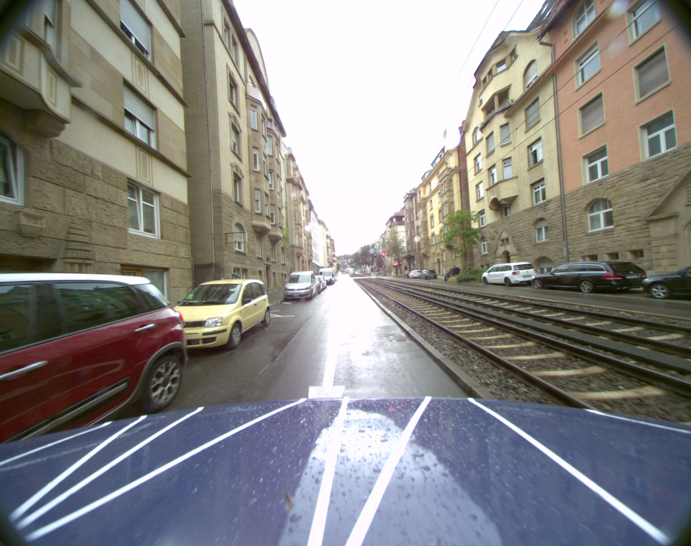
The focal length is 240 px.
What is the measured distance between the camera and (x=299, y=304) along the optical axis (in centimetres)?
1373

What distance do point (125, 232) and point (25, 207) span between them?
2.41 metres

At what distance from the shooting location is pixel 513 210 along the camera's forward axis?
75.9 ft

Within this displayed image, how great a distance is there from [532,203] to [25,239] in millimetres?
28087

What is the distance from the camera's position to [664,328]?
5.66 meters

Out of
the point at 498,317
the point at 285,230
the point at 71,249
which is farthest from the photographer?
the point at 285,230

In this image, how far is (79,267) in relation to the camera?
6.08m

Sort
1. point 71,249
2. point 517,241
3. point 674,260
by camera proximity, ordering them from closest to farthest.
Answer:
point 71,249, point 674,260, point 517,241

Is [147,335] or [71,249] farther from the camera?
[71,249]

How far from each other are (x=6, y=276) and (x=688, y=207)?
2506 cm

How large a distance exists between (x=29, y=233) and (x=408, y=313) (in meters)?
10.4

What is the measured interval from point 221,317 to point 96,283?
4531 millimetres

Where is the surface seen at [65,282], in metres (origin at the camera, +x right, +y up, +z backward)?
(-6.79, -0.16, -5.86)

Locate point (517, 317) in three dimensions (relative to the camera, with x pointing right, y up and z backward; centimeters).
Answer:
(535, -131, -761)

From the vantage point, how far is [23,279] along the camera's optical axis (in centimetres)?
549

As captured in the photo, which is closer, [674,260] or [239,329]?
[239,329]

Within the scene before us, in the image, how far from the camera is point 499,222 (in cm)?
2528

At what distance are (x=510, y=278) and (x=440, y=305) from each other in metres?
8.71

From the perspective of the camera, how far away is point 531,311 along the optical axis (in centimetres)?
911

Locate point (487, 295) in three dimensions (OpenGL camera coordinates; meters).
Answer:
(7.58, -1.06, -13.04)

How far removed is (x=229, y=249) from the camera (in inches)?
567

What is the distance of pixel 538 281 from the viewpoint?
14.5 meters

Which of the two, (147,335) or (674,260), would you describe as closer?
(147,335)
